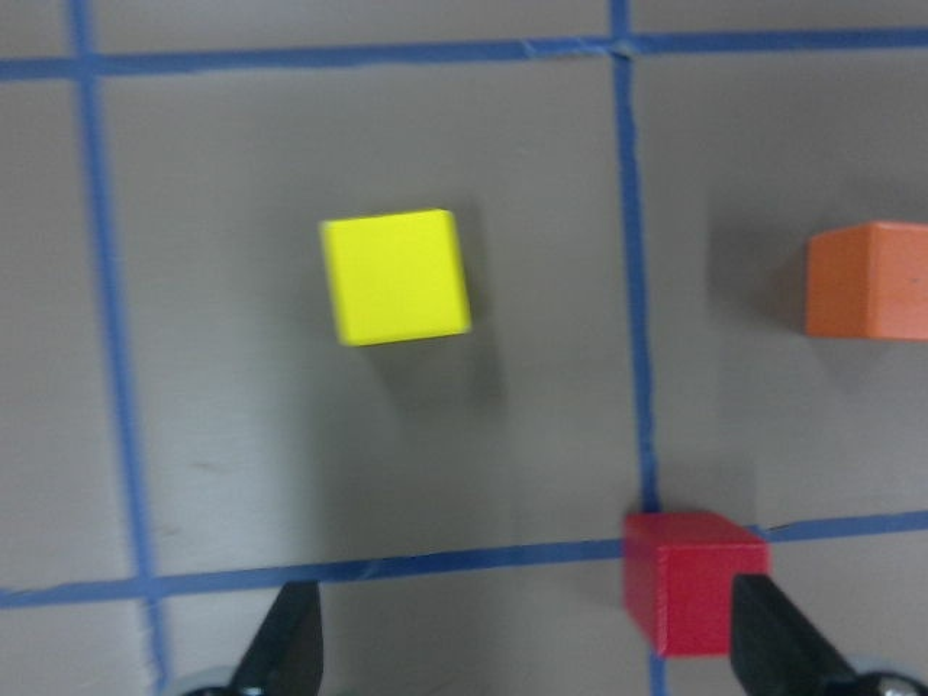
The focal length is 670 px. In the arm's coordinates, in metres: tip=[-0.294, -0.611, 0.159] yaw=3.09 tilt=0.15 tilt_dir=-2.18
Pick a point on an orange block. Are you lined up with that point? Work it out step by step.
Orange block: at (867, 268)
Going straight down, the gripper lands at: (470, 476)
Error right in the image: about 0.167 m
Error up in the image: about 0.090 m
Image right, in the arm's axes = (cos(yaw), sin(yaw)) = (cos(3.09), sin(3.09)) = (-0.999, 0.052)
Image up, in the arm's axes = (-sin(yaw), cos(yaw)) = (-0.052, -0.999)
Move = error right * image right + error up * image up = 0.167 * (-0.999, 0.052) + 0.090 * (-0.052, -0.999) = (-0.172, -0.081) m
Target = tip + move = (-0.294, -0.611) + (-0.172, -0.081) = (-0.466, -0.692) m
Length of the move = sqrt((-0.172)^2 + (-0.081)^2) = 0.190 m
Lined up (within 0.02 m)? 0.190 >= 0.02, so no
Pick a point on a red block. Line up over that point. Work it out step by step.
Red block: at (685, 557)
Going straight down, the gripper lands at: (470, 476)
Error right in the image: about 0.087 m
Error up in the image: about -0.030 m
Image right, in the arm's axes = (cos(yaw), sin(yaw)) = (cos(3.09), sin(3.09)) = (-0.999, 0.052)
Image up, in the arm's axes = (-sin(yaw), cos(yaw)) = (-0.052, -0.999)
Move = error right * image right + error up * image up = 0.087 * (-0.999, 0.052) + (-0.030) * (-0.052, -0.999) = (-0.085, 0.034) m
Target = tip + move = (-0.294, -0.611) + (-0.085, 0.034) = (-0.379, -0.577) m
Length of the move = sqrt((-0.085)^2 + 0.034^2) = 0.092 m
Already lined up (within 0.02 m)? 0.092 >= 0.02, so no
